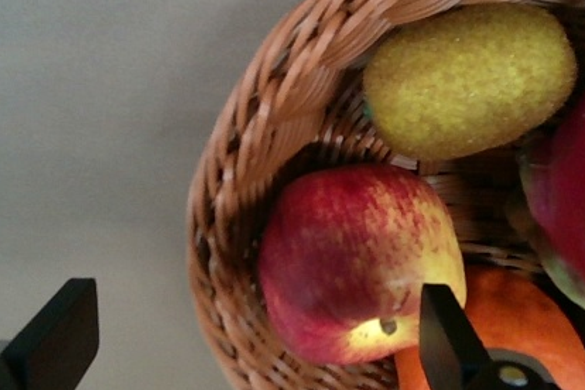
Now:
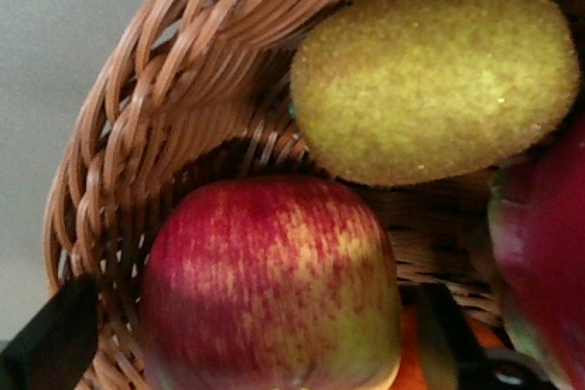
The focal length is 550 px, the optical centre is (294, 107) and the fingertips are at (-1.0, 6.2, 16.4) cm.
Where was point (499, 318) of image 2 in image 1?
[535, 269]
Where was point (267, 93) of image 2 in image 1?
[334, 106]
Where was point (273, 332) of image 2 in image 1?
[378, 269]
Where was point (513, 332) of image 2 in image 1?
[549, 268]
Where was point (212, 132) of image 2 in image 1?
[298, 138]
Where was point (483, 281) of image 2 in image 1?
[519, 241]
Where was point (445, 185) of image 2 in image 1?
[481, 165]
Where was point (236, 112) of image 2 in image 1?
[313, 121]
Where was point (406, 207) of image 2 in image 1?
[450, 187]
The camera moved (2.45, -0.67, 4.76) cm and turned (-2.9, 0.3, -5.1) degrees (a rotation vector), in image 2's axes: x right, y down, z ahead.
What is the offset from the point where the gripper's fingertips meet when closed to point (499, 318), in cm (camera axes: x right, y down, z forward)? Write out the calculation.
Match in image 1: (535, 269)
Lens distortion: small
Corrected for the turn = (535, 269) rotated by (2.9, -0.3, 5.1) degrees = (514, 259)
Parallax in y = 259 − 318 = -59 px
Pixels from centre = 259 − 107 = 152 px
Depth = (focal length × move down − pixels from centre × move ahead) ÷ parallax = (550 × (-0.67) − 152 × 4.76) ÷ (-59) = (-368.5 − 723.52) ÷ (-59) = -1092.02 ÷ (-59) = 18.5 cm
Right of the camera = (x − centre x) × depth ÷ focal length = (499 − 294) × 18.5 ÷ 550 = 6.9 cm
Down from the camera = (y − centre y) × depth ÷ focal length = (318 − 107) × 18.5 ÷ 550 = 7.1 cm
Offset = (right, down, depth) − fingertips = (6.9, 7.1, 18.5) − (-1.0, 6.2, 16.4) = (7.9, 0.9, 2.1) cm
Would closing now pinch that exact spot? no
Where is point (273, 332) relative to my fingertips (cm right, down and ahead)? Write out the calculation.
Match in image 1: (378, 269)
Lens distortion: small
Corrected for the turn = (378, 269) rotated by (2.9, -0.3, 5.1) degrees = (361, 246)
Parallax in x = 361 − 273 = 88 px
Pixels from centre = 361 − 294 = 67 px
Depth = (focal length × move right − pixels from centre × move ahead) ÷ parallax = (550 × 2.45 − 67 × 4.76) ÷ 88 = (1347.5 − 318.92) ÷ 88 = 1028.58 ÷ 88 = 11.7 cm
Right of the camera = (x − centre x) × depth ÷ focal length = (273 − 294) × 11.7 ÷ 550 = -0.4 cm
Down from the camera = (y − centre y) × depth ÷ focal length = (332 − 107) × 11.7 ÷ 550 = 4.8 cm
Offset = (right, down, depth) − fingertips = (-0.4, 4.8, 11.7) − (-1.0, 6.2, 16.4) = (0.6, -1.4, -4.7) cm
Would closing now pinch that exact spot? maybe
